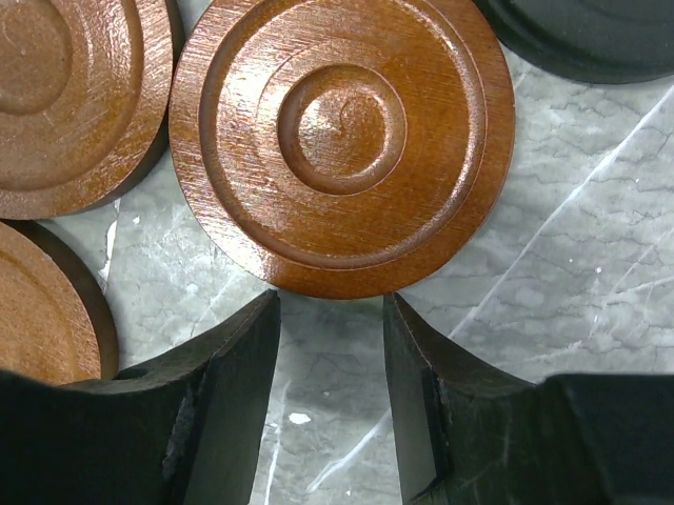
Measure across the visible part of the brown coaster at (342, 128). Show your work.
True size ≈ 10.6 cm
Opposite edges: (172, 149), (511, 149)
Apparent size = 511 - 172 = 339 px
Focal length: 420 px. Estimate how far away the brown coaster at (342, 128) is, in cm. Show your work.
Depth = focal length · true size / apparent size = 420 · 10.6 / 339 = 13.1 cm
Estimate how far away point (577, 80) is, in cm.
13.4
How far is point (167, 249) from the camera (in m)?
0.152
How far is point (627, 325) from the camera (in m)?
0.148
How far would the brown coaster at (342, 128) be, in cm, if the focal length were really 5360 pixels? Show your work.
Depth = focal length · true size / apparent size = 5360 · 10.6 / 339 = 167.6 cm
